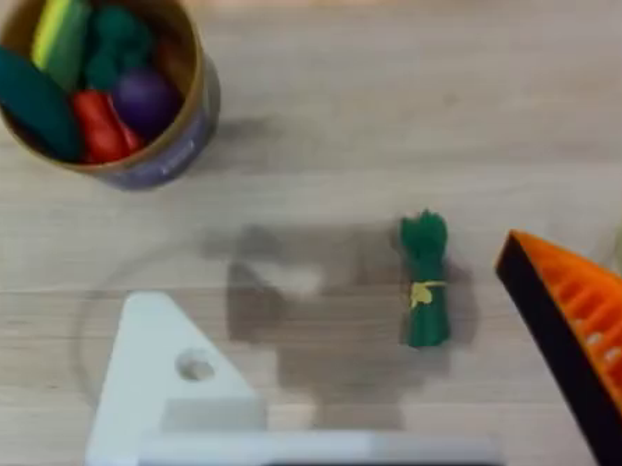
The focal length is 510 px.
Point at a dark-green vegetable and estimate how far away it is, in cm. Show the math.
Pixel: (424, 279)
Opposite edges: (422, 212), (425, 346)
Apparent span = sqrt((425 - 422)^2 + (346 - 212)^2) = 134 px
Physical span ≈ 10.4 cm
Distance = focal length * physical span / apparent span = 510 * 10.4 / 134 = 39.6 cm
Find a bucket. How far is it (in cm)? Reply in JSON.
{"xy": [102, 84], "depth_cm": 39.2}
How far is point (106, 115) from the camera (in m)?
0.385
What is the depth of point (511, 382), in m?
0.385
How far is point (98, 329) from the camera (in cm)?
41.9
